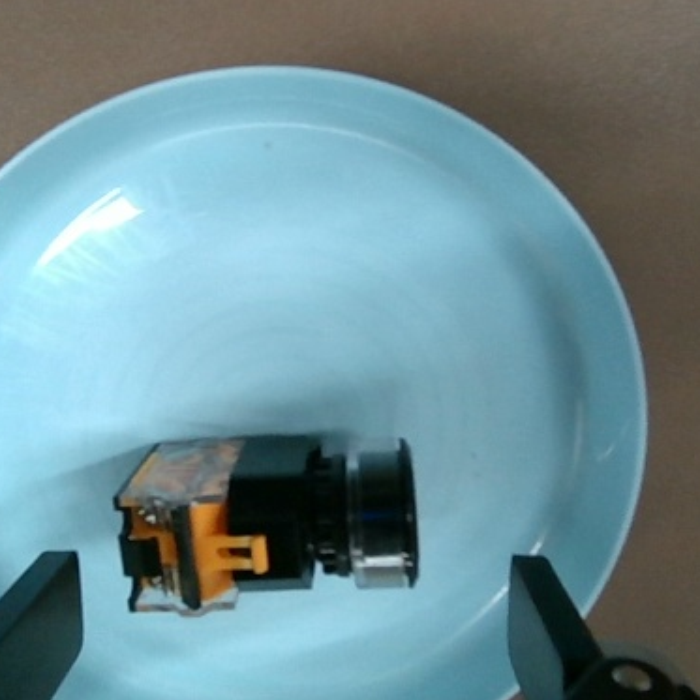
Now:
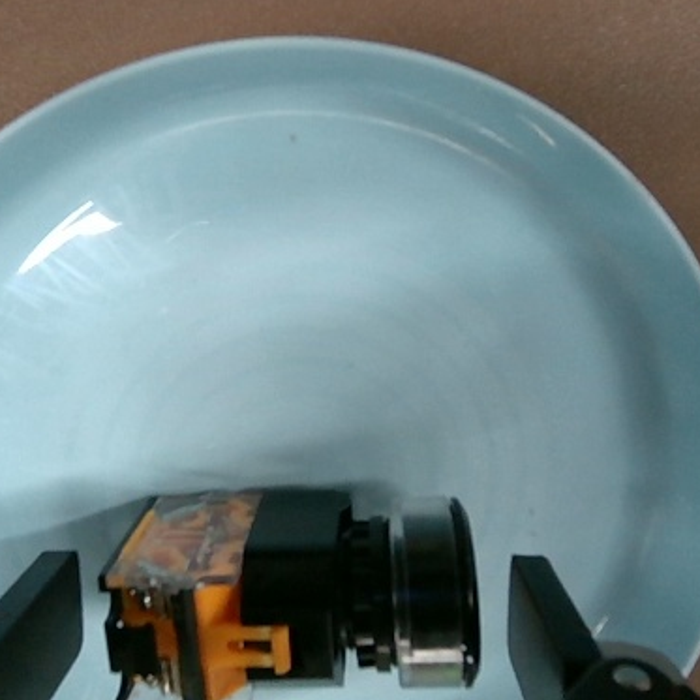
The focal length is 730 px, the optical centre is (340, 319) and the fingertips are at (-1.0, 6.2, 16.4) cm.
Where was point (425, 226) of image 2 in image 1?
[381, 218]
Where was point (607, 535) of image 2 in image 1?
[537, 476]
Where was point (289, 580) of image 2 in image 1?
[265, 502]
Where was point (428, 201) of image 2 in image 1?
[383, 198]
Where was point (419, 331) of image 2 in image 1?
[377, 304]
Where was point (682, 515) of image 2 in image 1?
[595, 459]
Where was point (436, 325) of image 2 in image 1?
[391, 300]
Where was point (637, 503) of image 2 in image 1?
[561, 451]
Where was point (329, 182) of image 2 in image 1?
[299, 182]
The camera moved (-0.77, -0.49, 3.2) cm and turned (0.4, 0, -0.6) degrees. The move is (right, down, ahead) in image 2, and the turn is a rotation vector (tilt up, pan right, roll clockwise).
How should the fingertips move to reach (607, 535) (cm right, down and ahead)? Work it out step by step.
Same point in image 1: (537, 476)
Lens distortion: small
Without the rotation = (537, 476) rotated by (-0.4, 0, 0.6) degrees = (536, 483)
Disparity in x = 536 - 607 = -71 px
Pixels from centre = 536 - 340 = 196 px
Depth = (focal length × move right - pixels from centre × move ahead) / disparity = (730 × (-0.77) - 196 × 3.2) / (-71) = (-562.1 - 627.2) / (-71) = -1189.3 / (-71) = 16.8 cm
Right of the camera = (x - centre x) × depth / focal length = (607 - 340) × 16.8 / 730 = 6.1 cm
Down from the camera = (y - centre y) × depth / focal length = (535 - 319) × 16.8 / 730 = 5.0 cm
Offset = (right, down, depth) - fingertips = (6.1, 5.0, 16.8) - (-1.0, 6.2, 16.4) = (7.1, -1.2, 0.4) cm
Between the fingers? no
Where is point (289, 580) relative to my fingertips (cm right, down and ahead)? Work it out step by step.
Same point in image 1: (265, 502)
Lens distortion: small
Without the rotation = (265, 502) rotated by (-0.4, 0, 0.6) degrees = (263, 507)
Disparity in y = 507 - 580 = -73 px
Pixels from centre = 507 - 319 = 188 px
Depth = (focal length × move down - pixels from centre × move ahead) / disparity = (730 × (-0.49) - 188 × 3.2) / (-73) = (-357.7 - 601.6) / (-73) = -959.3 / (-73) = 13.1 cm
Right of the camera = (x - centre x) × depth / focal length = (289 - 340) × 13.1 / 730 = -0.9 cm
Down from the camera = (y - centre y) × depth / focal length = (580 - 319) × 13.1 / 730 = 4.7 cm
Offset = (right, down, depth) - fingertips = (-0.9, 4.7, 13.1) - (-1.0, 6.2, 16.4) = (0.1, -1.5, -3.3) cm
Between the fingers? maybe
